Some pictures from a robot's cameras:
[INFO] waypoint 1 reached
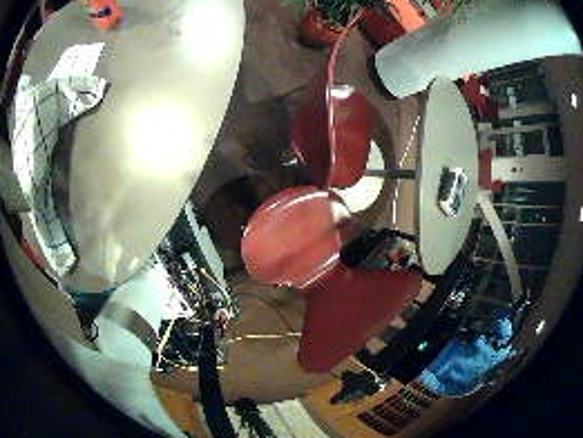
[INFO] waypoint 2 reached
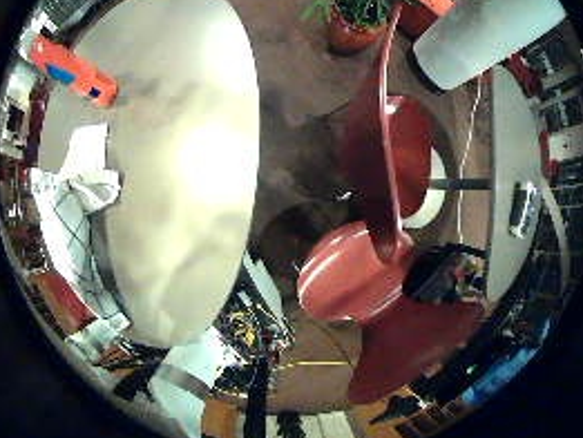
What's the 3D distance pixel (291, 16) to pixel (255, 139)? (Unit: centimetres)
153.7 centimeters.
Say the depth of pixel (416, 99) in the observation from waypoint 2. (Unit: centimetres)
90.9 centimeters.
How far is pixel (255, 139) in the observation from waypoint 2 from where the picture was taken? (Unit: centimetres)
17.9 centimeters.
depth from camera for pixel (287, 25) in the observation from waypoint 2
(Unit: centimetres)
69.8 centimeters.
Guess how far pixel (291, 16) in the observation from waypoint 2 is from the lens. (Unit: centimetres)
67.1 centimeters.
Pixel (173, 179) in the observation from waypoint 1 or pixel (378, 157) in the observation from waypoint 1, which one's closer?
Pixel (173, 179) in the observation from waypoint 1.
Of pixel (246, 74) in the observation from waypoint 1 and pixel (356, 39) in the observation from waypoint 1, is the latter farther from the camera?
Yes.
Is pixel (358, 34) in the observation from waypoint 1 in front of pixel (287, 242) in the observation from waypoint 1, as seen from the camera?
No.
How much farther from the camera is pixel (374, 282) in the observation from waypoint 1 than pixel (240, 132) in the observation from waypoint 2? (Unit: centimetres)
41.0 centimeters.
